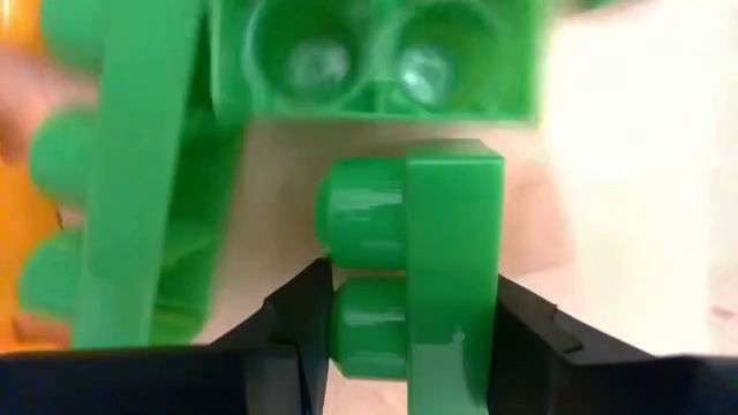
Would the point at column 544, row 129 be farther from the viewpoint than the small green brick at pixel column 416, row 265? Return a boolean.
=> True
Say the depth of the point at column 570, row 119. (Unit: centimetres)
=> About 12.4 centimetres
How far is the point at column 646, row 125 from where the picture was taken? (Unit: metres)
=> About 0.126 metres
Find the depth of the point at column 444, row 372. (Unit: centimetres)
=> About 8.1 centimetres
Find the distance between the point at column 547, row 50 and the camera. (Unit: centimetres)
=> About 11.9 centimetres
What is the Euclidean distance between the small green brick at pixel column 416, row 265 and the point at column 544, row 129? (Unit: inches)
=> About 3.1 inches
